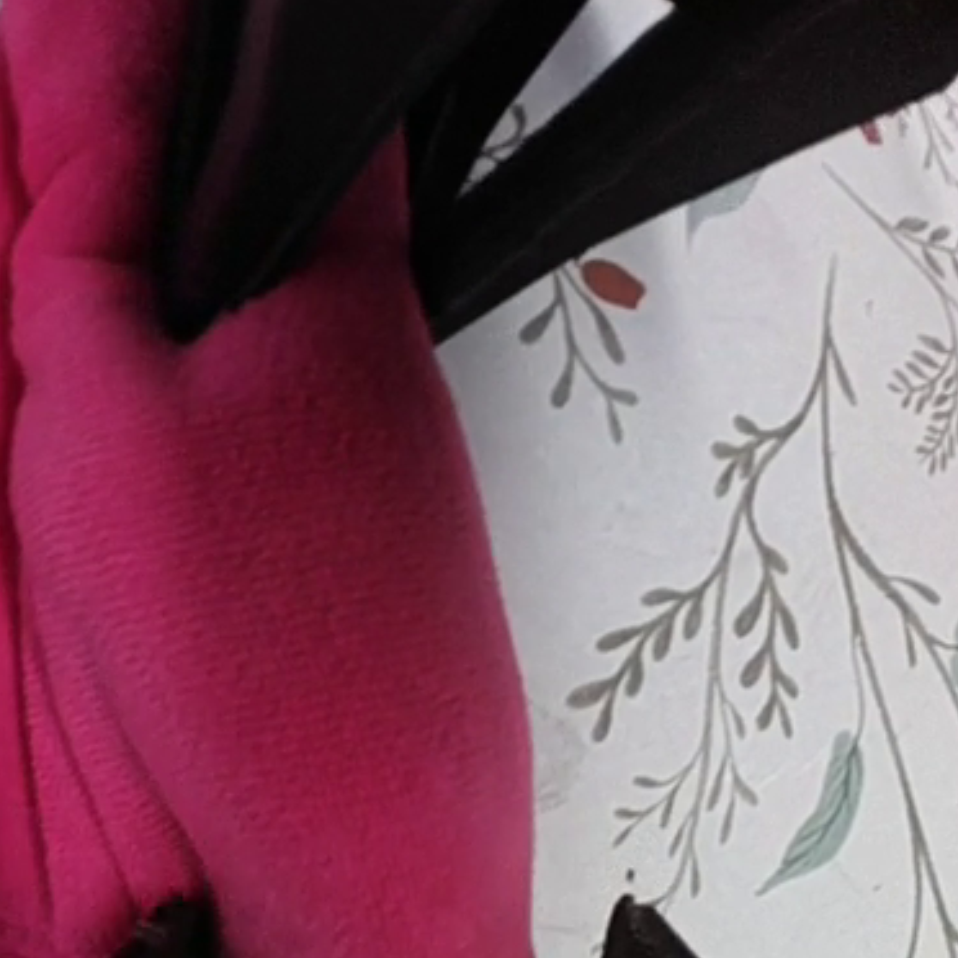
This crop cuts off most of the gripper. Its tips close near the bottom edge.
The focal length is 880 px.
> The bright pink cloth towel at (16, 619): lateral and vertical shift needed to align the TCP (m)? A rough figure will do.
0.05 m left and 0.03 m up to line up with the bright pink cloth towel.
> how far away is the bright pink cloth towel from the camera in this shot
Report lengths in m. A rough figure will do.
Maybe 0.10 m.
